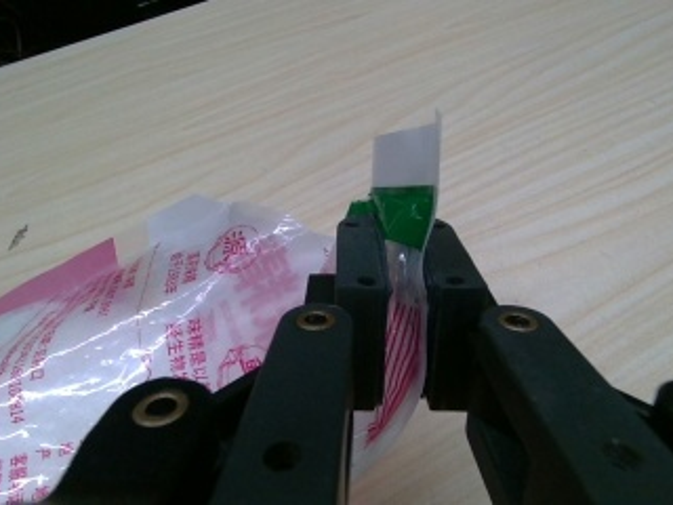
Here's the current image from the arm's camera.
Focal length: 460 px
Question: Is pixel (432, 93) further away from the camera than pixel (432, 457)?
Answer: yes

Question: Nearer to camera: pixel (144, 51), or pixel (503, 194)?
Answer: pixel (503, 194)

Question: Pixel (545, 377) is how far from the camera? Round it.
Answer: about 6 cm

Question: Next: pixel (144, 331) or pixel (444, 344), which is closer to the camera?
Answer: pixel (444, 344)

Question: Measure the straight-line distance from pixel (144, 51) to pixel (432, 457). Round it.
Answer: about 34 cm

